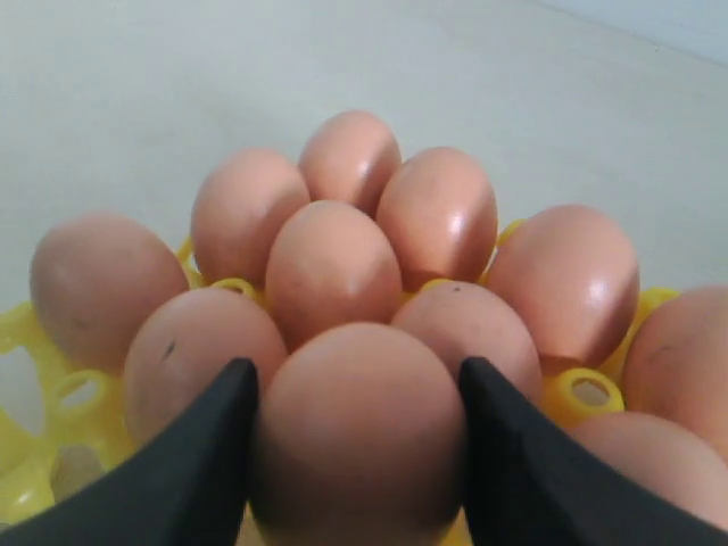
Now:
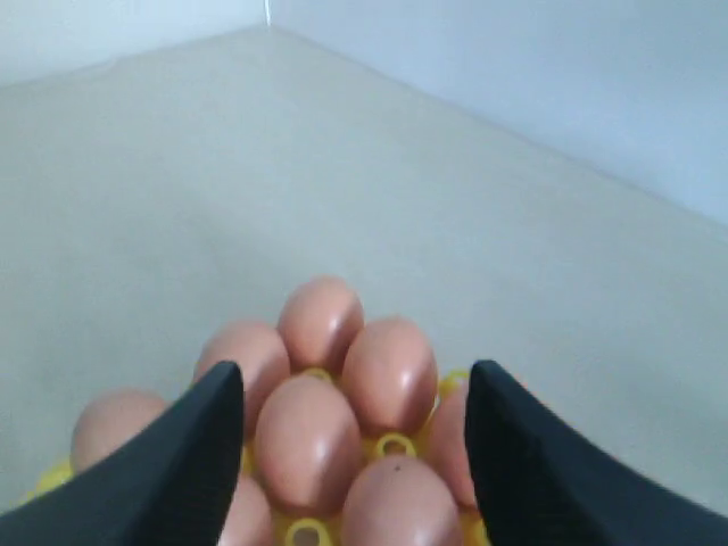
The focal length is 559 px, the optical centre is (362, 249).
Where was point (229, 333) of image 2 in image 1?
[235, 162]
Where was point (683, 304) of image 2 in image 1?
out of view
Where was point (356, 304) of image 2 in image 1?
[393, 143]
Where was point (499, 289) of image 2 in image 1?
[559, 166]
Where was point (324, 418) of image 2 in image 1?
[355, 246]
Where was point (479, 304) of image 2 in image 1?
[535, 181]
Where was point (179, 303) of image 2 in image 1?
[186, 179]
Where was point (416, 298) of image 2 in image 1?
hidden
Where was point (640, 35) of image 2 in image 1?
out of view
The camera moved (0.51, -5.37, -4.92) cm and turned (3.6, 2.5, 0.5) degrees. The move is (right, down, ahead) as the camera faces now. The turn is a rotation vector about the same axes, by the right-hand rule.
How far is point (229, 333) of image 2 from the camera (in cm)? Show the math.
Match in image 1: (235, 162)
Lens distortion: small
With the camera's turn undone = (235, 162) rotated by (-3.6, -2.5, -0.5) degrees = (210, 198)
Shift in y = 198 - 333 = -135 px
Pixels from centre = 198 - 249 = -51 px
Depth = (focal length * move down - pixels from centre * move ahead) / shift = (559 * (-5.37) - (-51) * (-4.92)) / (-135) = (-3001.83 - 250.92) / (-135) = -3252.75 / (-135) = 24.1 cm
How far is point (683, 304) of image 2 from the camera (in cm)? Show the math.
Match in image 1: out of view, so can't triangulate
Depth by eye ~ 35.9 cm
